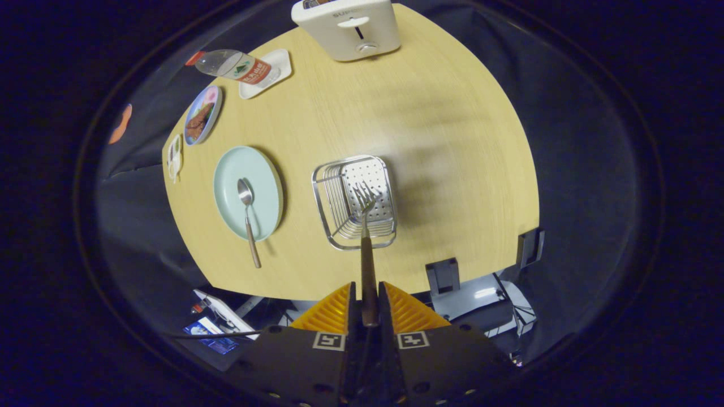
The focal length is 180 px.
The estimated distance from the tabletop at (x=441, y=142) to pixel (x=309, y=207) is 0.233 m.
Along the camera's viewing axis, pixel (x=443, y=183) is 0.240 m out.
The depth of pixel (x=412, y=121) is 0.224 m.
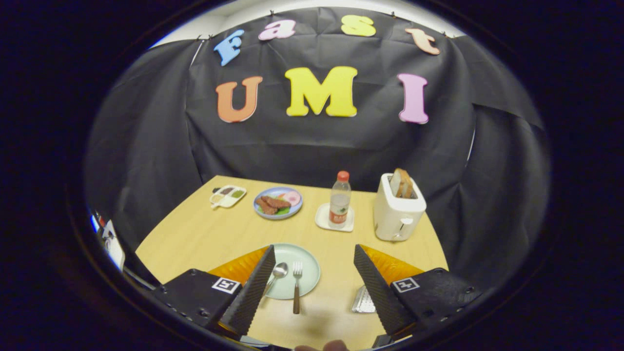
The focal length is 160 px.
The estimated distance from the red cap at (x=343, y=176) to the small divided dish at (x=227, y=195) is 0.547 m.
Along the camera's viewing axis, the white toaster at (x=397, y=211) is 0.365 m out.
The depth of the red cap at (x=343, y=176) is 0.400 m.
